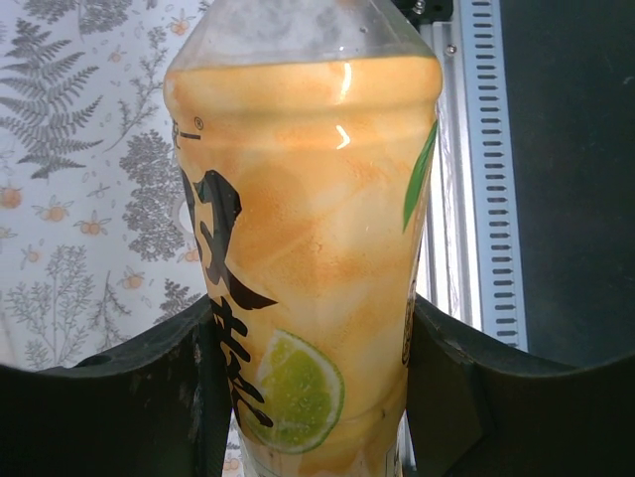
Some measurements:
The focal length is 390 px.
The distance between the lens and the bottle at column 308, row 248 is 7.2 centimetres.
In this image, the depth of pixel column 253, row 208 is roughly 7.1 centimetres.
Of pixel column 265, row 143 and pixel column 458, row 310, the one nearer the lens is pixel column 265, row 143.
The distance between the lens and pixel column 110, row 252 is 34.6 centimetres.
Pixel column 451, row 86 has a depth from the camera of 37.4 centimetres.
